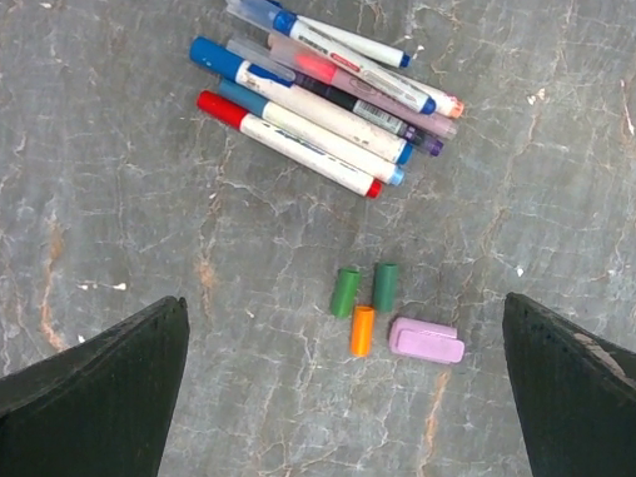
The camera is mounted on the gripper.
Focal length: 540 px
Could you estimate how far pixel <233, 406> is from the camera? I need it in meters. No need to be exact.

It's roughly 0.36 meters from the lens.

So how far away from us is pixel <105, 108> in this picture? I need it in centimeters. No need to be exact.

The camera is 34 centimeters from pixel <105, 108>.

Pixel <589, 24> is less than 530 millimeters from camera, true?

yes

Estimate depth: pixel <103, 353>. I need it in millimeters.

It's 103 millimeters away.

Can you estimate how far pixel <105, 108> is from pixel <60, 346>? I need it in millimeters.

Close to 159 millimeters.

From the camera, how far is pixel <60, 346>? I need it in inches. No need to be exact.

14 inches, roughly.

